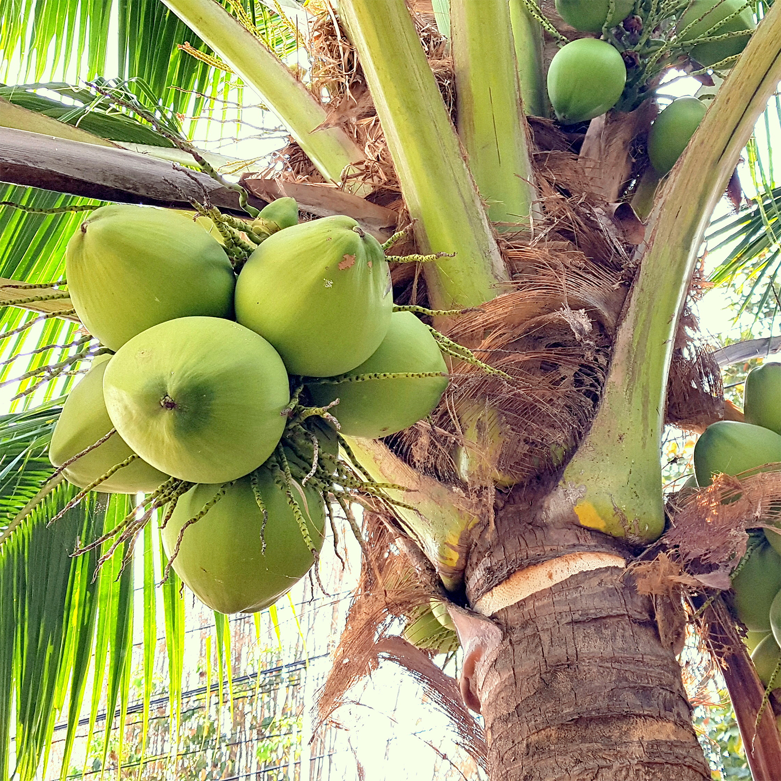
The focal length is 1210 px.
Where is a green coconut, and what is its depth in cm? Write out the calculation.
Pixel: (198, 398)
Edge pixels: (104, 375), (286, 418)
Apparent span = sqrt((286 - 104)^2 + (418 - 375)^2) = 187 px
Physical span: about 19.9 cm
Depth = focal length * physical span / apparent span = 1210 * 19.9 / 187 = 128.8 cm
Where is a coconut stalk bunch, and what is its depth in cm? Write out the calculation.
Pixel: (240, 386)
Edge pixels: (221, 611), (262, 211)
Apparent span = sqrt((262 - 221)^2 + (611 - 211)^2) = 402 px
Physical span: about 45.5 cm
Depth = focal length * physical span / apparent span = 1210 * 45.5 / 402 = 137.0 cm
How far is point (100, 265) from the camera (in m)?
1.344
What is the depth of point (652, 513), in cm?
176.4
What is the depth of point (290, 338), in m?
1.357
